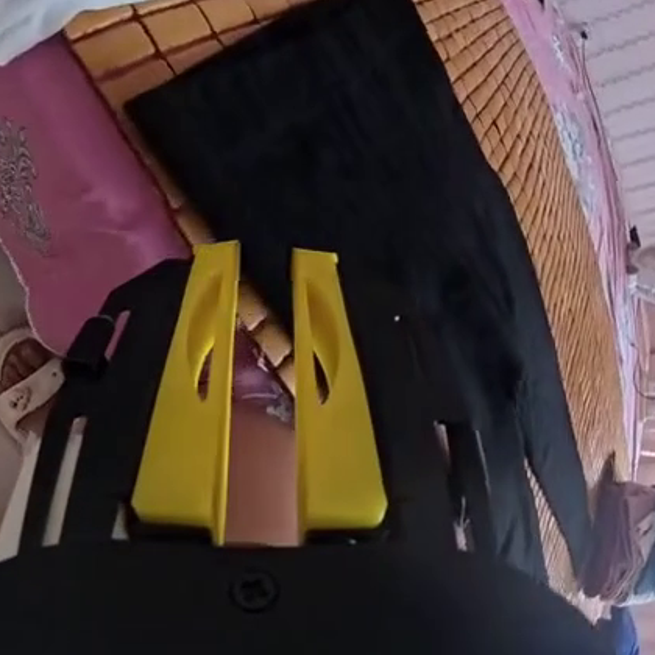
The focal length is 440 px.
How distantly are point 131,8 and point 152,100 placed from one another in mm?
63

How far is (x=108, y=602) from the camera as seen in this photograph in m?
0.047

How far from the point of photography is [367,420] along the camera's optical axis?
80 millimetres

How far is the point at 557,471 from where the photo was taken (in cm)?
64.2

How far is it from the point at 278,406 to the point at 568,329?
0.685 metres

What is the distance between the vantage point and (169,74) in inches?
7.72

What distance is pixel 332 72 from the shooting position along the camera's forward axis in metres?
0.259

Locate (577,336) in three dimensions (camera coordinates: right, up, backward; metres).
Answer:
(0.499, -0.033, -0.814)

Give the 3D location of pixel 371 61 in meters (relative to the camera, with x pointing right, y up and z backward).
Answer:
(0.038, 0.196, -0.290)

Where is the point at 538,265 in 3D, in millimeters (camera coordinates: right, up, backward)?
(322, 83, -627)

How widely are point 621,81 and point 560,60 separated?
0.832 m

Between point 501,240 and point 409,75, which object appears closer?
point 409,75

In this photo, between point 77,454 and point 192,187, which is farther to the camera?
point 192,187

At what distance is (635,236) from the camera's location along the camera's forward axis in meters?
1.730

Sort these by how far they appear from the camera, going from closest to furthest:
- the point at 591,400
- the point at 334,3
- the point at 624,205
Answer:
the point at 334,3
the point at 591,400
the point at 624,205

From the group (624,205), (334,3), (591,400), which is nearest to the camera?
(334,3)

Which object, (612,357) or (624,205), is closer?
(612,357)

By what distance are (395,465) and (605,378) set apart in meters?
1.186

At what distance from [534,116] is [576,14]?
4.808ft

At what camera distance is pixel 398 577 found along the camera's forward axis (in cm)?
5.5

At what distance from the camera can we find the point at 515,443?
441 mm

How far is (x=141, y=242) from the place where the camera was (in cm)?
21.0

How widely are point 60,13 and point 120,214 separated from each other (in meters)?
0.107
